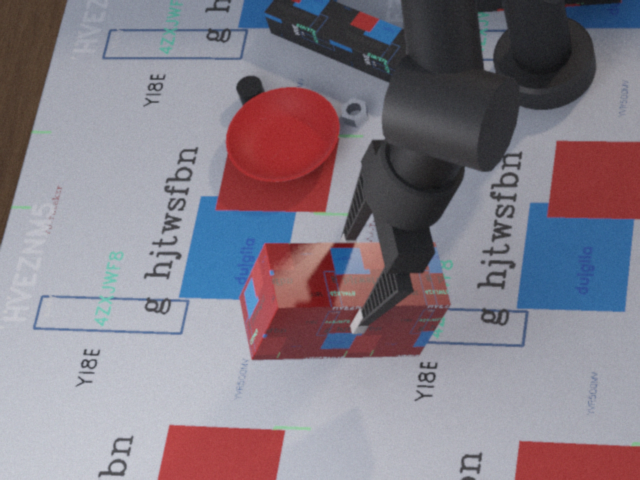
Does the cap @ <249, 88> or the box @ <327, 300> sit farther from the camera?
Answer:
the cap
Does the nut @ <354, 107> or the point at <8, 155> sit farther from the camera?
Answer:
the point at <8, 155>
Does the point at <48, 206> or the point at <387, 320> sit farther from the camera?
Answer:
the point at <48, 206>
distance from camera to the bowl @ <282, 134>? Round it.
Answer:
241 cm
From the camera, how far is the point at <618, 458>? Round it.
Answer:
213 cm
